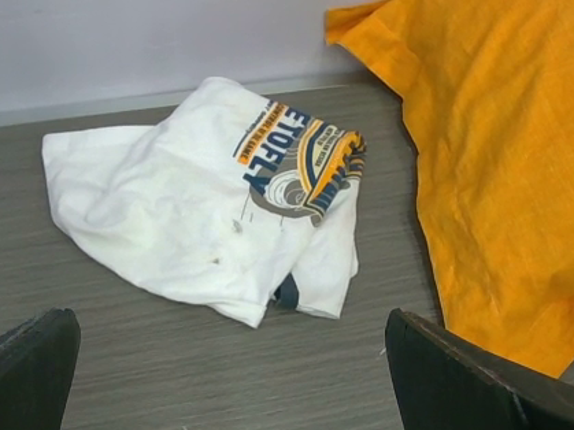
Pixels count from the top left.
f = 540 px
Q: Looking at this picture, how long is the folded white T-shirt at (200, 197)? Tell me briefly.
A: The longest side of the folded white T-shirt at (200, 197) is approximately 34.7 centimeters.
